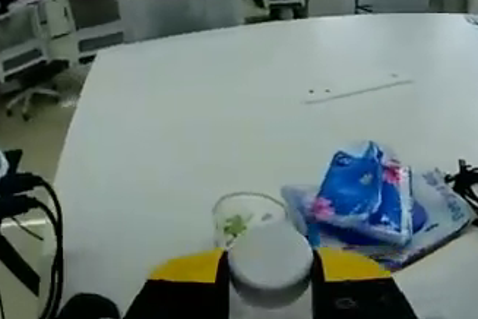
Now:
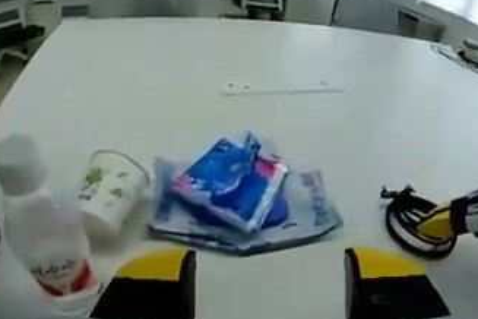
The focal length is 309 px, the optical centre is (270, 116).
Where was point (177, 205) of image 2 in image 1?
[322, 233]
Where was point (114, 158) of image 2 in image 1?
[251, 200]
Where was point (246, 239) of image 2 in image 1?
[401, 251]
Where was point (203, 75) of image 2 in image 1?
[278, 85]
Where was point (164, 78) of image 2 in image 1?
[239, 95]
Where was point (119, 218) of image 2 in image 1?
hidden
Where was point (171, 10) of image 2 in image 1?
[211, 23]
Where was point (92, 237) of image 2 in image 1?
hidden
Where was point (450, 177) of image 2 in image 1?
out of view
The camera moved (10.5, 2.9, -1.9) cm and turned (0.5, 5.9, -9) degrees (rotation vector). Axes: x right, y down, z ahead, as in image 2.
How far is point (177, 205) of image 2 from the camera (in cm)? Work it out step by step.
Same point in image 1: (322, 233)
Lens distortion: too large to triangulate
Depth by eye ~ 31.4 cm
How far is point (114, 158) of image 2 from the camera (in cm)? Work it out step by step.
Same point in image 1: (251, 200)
Lens distortion: too large to triangulate
Depth by eye ~ 28.9 cm
